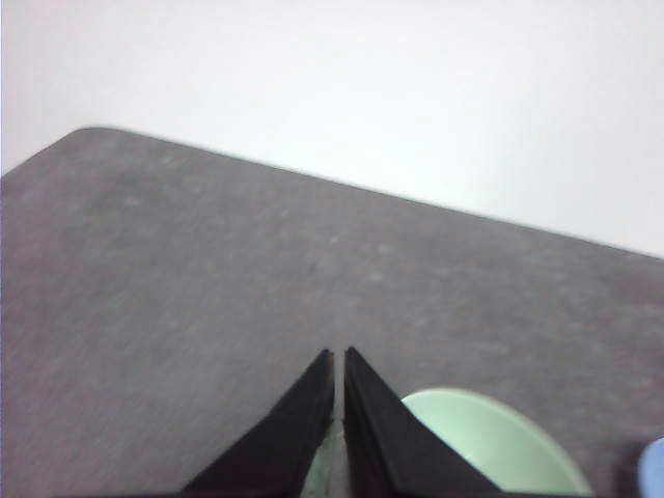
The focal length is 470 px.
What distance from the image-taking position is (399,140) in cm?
72.3

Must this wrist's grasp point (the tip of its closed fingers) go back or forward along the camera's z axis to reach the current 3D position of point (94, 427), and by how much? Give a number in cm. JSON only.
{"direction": "forward", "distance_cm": 16.5}

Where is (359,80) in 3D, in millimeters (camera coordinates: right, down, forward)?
(28, -241, 672)

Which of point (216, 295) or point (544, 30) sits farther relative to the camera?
point (544, 30)

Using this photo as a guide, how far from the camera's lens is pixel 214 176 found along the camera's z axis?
650 mm

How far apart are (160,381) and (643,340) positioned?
55.2cm

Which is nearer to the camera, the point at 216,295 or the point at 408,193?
the point at 216,295

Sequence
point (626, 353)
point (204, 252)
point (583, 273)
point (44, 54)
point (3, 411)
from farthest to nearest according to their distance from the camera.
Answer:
point (583, 273) > point (44, 54) > point (626, 353) > point (204, 252) > point (3, 411)

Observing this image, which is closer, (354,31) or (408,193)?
(354,31)

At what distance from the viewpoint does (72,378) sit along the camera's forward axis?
315 millimetres

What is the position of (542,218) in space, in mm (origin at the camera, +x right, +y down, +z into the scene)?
(343, -53, 802)

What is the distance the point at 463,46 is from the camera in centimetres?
65.2

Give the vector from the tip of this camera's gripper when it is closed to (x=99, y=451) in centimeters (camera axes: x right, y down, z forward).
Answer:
(-14.2, 8.9, 15.4)

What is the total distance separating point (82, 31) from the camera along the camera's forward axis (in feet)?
2.04

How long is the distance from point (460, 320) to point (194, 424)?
29.9 centimetres

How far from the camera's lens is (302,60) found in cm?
65.5

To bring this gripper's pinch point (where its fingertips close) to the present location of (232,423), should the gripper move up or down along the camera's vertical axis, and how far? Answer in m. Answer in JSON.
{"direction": "down", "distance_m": 0.088}

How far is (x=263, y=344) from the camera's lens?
39.0 cm

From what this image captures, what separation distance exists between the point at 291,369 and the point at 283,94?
44.2 cm

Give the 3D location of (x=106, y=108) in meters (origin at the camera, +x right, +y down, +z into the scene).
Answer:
(-0.332, -0.201, 0.674)

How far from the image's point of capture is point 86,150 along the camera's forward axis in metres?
0.61

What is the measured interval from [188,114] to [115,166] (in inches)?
5.60

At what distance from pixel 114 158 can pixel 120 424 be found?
0.42m

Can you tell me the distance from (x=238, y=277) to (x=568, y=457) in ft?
1.06

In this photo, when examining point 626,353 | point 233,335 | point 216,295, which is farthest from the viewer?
point 626,353

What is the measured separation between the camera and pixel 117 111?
67.8cm

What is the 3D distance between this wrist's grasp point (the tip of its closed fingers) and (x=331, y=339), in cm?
30.1
